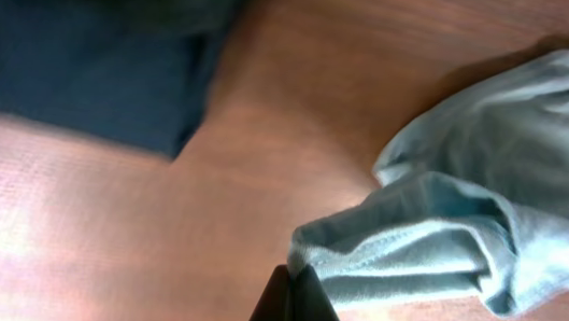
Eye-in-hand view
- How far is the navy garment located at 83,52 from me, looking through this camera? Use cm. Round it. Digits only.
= 13
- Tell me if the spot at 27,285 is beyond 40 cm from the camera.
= No.
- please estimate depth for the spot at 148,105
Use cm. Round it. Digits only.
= 15
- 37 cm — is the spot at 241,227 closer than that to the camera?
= Yes.
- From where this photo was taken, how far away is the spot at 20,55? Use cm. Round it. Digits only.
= 13
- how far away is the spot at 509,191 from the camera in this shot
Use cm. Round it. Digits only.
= 21
